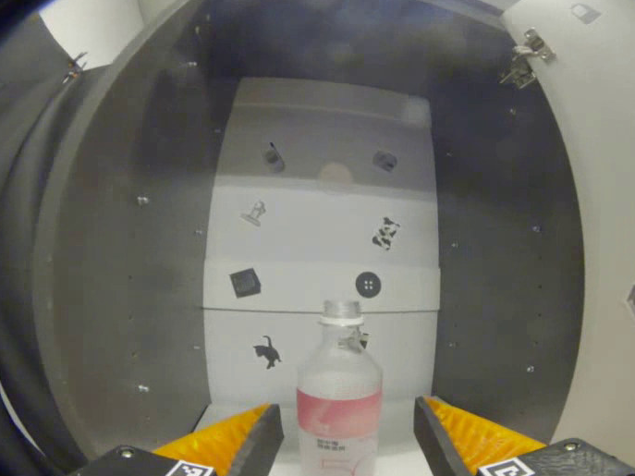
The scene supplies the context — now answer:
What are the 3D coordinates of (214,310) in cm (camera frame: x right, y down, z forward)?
(-15.9, 12.1, 41.9)

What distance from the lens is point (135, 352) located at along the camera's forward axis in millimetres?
189

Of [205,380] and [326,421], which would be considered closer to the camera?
[326,421]

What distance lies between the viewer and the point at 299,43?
0.39 metres

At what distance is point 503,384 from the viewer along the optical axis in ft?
0.84

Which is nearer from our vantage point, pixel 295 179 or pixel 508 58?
pixel 508 58

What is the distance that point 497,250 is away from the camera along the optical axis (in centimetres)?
31.5

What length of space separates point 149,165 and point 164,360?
209 millimetres

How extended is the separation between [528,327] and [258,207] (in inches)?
16.33

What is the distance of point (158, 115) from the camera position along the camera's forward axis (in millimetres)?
210

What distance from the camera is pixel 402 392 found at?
41.3cm

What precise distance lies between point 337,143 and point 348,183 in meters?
0.09

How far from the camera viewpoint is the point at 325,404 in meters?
0.16

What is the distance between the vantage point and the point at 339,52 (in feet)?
1.34

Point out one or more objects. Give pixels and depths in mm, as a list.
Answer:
- bottle (339, 410): 160 mm

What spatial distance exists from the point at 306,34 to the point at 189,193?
0.33m

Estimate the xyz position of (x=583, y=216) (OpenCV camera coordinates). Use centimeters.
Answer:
(23.1, -2.7, 18.0)

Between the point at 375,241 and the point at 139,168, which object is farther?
the point at 375,241
